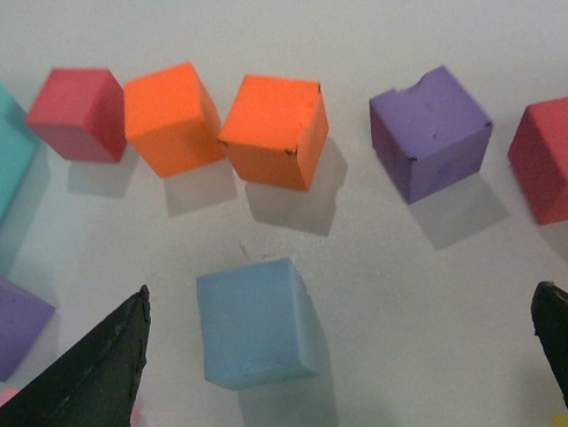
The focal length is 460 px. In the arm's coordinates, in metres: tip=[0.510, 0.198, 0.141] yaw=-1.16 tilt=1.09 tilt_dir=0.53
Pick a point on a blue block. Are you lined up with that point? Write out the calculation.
Blue block: pixel (256, 311)
Spot straight below the gripper: (374, 415)
Offset right in the picture ~ -0.059 m
Offset up in the picture ~ 0.048 m
Picture right, in the arm's axes = (cos(yaw), sin(yaw)) = (cos(-1.16), sin(-1.16)) = (0.399, -0.917)
Picture up, in the arm's axes = (-sin(yaw), cos(yaw)) = (0.917, 0.399)
Move = offset right * picture right + offset up * picture up = -0.059 * (0.399, -0.917) + 0.048 * (0.917, 0.399) = (0.020, 0.073) m
New position = tip + move = (0.510, 0.198) + (0.020, 0.073) = (0.530, 0.271) m
Length of the move = sqrt(0.020**2 + 0.073**2) = 0.076 m
Lined up (within 0.02 m)? 0.076 >= 0.02, so no
